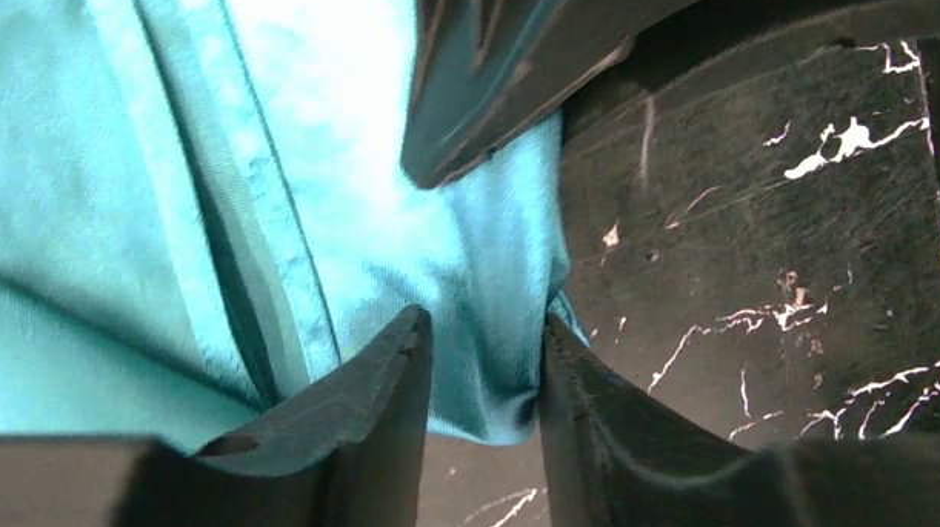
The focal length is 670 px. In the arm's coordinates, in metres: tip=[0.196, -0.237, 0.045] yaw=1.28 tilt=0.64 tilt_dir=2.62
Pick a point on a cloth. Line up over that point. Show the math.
Cloth: at (134, 37)
Spot straight below the gripper: (479, 318)
Error right in the picture ≈ -0.073 m
Error up in the picture ≈ 0.062 m
Picture right, in the arm's axes = (cos(yaw), sin(yaw)) = (cos(1.28), sin(1.28)) = (0.287, 0.958)
Picture up, in the arm's axes = (-sin(yaw), cos(yaw)) = (-0.958, 0.287)
Move = error right × picture right + error up × picture up = -0.073 × (0.287, 0.958) + 0.062 × (-0.958, 0.287) = (-0.080, -0.052) m
Target = tip + move = (0.196, -0.237) + (-0.080, -0.052) = (0.116, -0.289) m
Length of the move = √((-0.080)² + (-0.052)²) = 0.095 m
Already lined up (within 0.02 m)? 0.095 ≥ 0.02, so no
